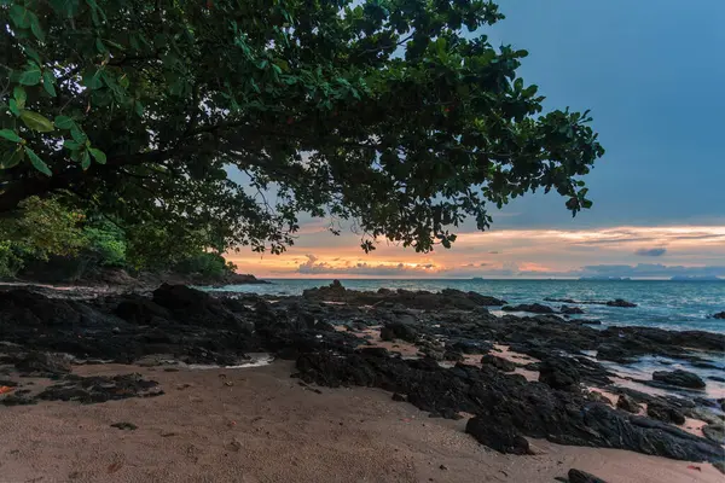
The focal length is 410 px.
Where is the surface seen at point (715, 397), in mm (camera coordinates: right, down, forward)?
(7782, 3445, 9109)

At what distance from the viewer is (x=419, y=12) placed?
6.58 m

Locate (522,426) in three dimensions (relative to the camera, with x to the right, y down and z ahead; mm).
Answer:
(2148, 2488, 5551)

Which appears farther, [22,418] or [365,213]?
[365,213]

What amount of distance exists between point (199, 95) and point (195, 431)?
560cm

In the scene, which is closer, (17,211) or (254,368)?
(254,368)

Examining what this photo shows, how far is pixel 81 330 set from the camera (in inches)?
391

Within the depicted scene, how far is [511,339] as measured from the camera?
1608 centimetres

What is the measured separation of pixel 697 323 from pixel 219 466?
3376 cm

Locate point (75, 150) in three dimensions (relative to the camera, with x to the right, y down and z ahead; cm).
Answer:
(-193, -61, 278)

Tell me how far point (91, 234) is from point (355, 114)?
102 feet

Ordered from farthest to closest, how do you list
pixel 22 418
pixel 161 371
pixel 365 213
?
pixel 365 213
pixel 161 371
pixel 22 418

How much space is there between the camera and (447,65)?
455 centimetres

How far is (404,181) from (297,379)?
3.64 metres

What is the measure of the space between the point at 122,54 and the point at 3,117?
9.75 feet

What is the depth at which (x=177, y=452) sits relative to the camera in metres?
3.75

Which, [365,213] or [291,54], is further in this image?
[365,213]

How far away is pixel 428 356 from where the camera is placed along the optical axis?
10359 mm

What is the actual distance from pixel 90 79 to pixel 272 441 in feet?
11.8

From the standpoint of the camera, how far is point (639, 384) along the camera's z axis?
32.9 feet

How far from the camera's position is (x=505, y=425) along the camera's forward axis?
201 inches

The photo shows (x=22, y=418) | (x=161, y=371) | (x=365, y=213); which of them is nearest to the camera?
(x=22, y=418)

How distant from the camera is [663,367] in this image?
12.8 m
